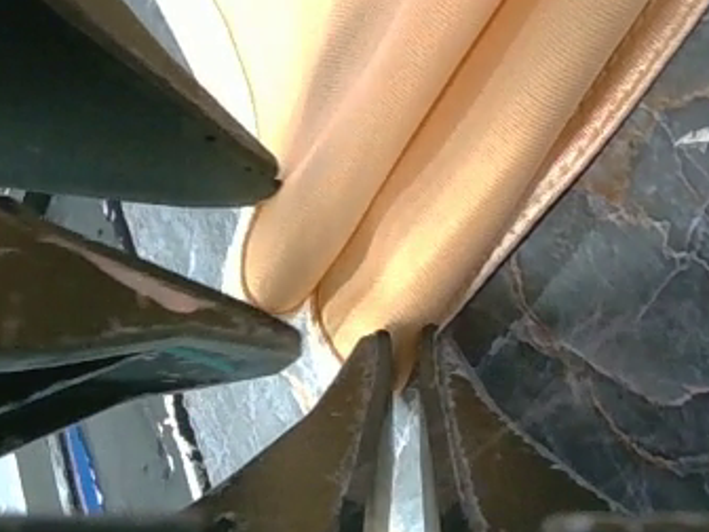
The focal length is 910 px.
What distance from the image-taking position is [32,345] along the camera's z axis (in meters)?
0.095

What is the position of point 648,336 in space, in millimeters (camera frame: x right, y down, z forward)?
(40, 10, 121)

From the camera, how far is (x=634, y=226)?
0.402 ft

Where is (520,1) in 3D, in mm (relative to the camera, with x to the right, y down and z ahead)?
(24, -38, 130)

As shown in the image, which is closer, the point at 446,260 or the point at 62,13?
the point at 62,13

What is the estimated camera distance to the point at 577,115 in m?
0.128

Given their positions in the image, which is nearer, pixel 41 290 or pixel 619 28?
pixel 41 290

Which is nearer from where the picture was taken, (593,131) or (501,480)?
(501,480)

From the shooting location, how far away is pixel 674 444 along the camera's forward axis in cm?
11.7

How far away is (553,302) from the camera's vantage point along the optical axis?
134 millimetres

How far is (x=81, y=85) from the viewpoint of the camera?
12.8cm

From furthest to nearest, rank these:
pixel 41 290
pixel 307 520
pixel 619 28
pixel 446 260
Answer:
pixel 446 260 → pixel 619 28 → pixel 41 290 → pixel 307 520

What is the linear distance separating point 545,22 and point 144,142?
64 mm

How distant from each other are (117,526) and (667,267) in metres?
0.097

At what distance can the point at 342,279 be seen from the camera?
0.529 ft

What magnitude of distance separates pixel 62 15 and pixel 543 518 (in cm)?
8.3

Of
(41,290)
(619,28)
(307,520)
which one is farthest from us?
(619,28)

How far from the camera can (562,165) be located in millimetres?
130

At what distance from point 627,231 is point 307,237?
60 mm

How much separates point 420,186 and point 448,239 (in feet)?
0.033

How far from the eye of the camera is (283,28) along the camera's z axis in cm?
18.8

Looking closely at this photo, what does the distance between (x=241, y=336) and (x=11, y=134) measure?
4.5 cm

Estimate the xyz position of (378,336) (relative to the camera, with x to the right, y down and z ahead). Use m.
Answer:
(0.004, 0.011, 0.148)
